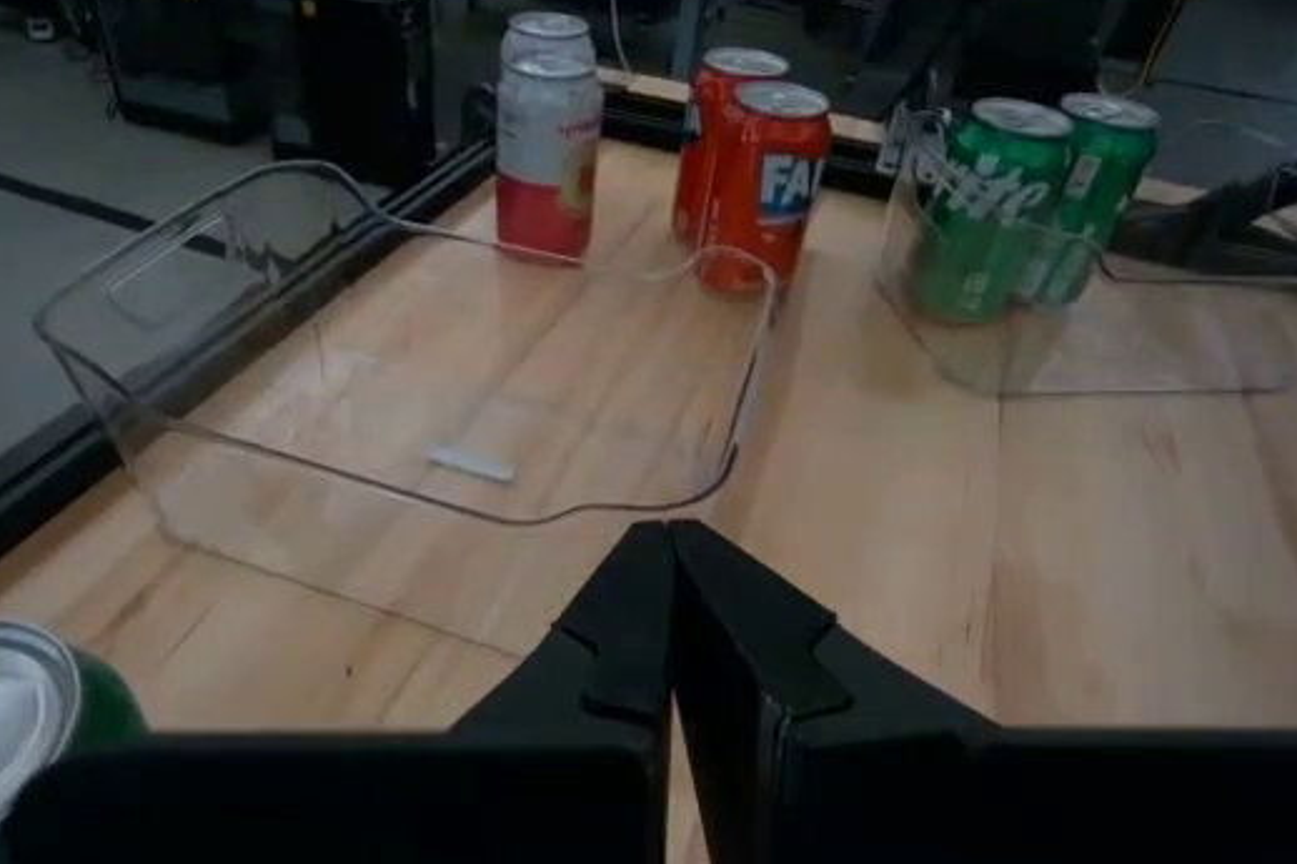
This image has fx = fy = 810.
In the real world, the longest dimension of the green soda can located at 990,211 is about 0.13 m.
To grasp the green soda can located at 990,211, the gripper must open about 0.06 m.
